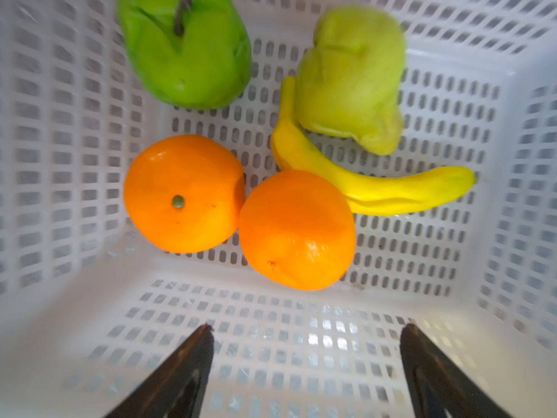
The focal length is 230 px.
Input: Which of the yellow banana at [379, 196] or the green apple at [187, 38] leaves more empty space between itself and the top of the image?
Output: the yellow banana
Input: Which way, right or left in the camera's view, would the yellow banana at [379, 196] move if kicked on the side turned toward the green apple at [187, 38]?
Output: right
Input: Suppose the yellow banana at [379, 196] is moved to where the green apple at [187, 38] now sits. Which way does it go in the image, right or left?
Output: left
